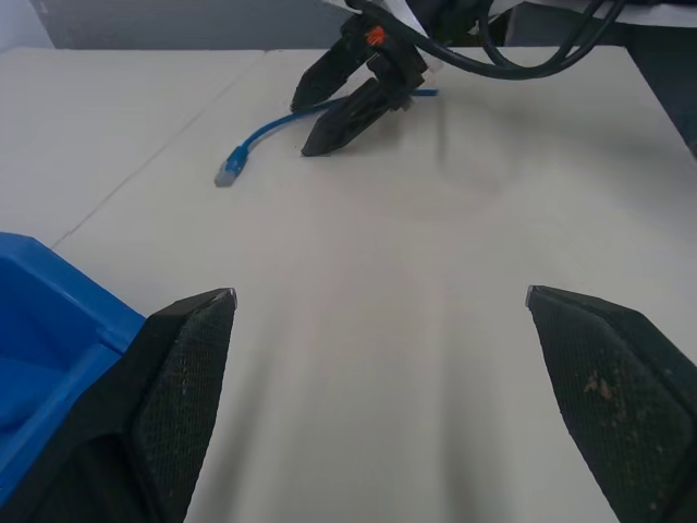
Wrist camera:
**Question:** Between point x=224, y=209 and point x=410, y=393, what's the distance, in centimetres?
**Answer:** Somewhere around 18.1 cm.

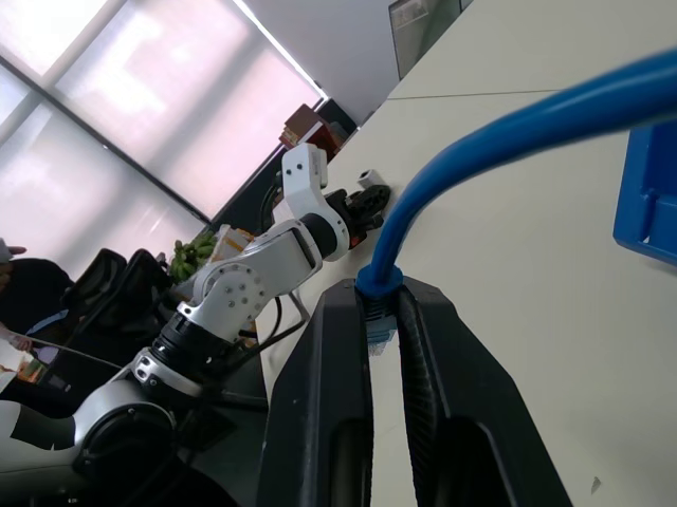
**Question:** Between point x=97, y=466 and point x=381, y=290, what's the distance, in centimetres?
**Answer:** Somewhere around 30.6 cm.

